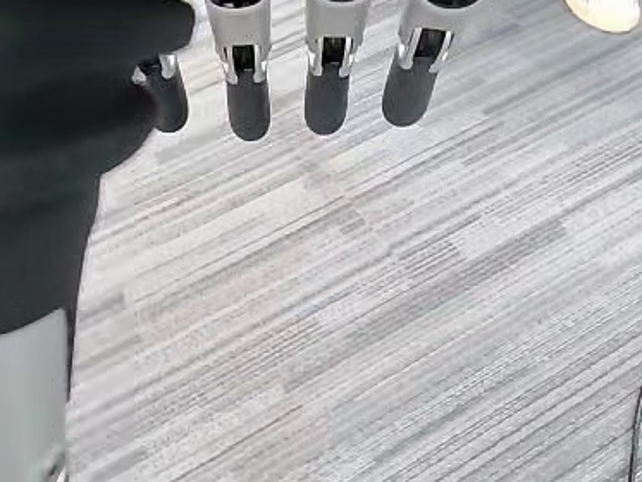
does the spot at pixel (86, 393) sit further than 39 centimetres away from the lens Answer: Yes
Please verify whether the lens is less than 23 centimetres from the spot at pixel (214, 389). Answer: No
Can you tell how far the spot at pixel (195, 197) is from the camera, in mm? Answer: About 680 millimetres
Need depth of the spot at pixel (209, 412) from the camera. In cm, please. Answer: About 53.5 centimetres
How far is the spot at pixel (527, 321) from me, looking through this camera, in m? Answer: About 0.636 metres
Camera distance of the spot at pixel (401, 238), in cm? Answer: About 67.8 centimetres
